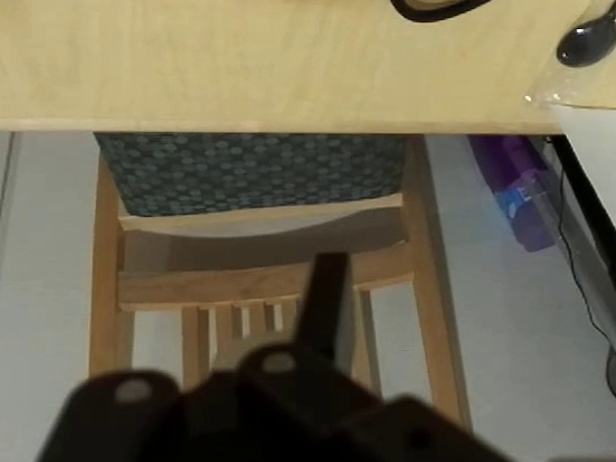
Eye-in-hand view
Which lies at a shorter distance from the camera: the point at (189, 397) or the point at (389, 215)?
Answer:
The point at (189, 397), by the look of it.
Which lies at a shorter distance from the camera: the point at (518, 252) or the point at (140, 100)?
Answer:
The point at (140, 100), by the look of it.
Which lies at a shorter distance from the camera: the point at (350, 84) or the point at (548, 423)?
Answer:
The point at (350, 84), by the look of it.
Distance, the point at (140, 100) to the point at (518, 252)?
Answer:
36.7 inches
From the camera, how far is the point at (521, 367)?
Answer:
Roughly 48.0 inches from the viewpoint.
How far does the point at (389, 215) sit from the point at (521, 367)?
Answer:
~12.1 inches
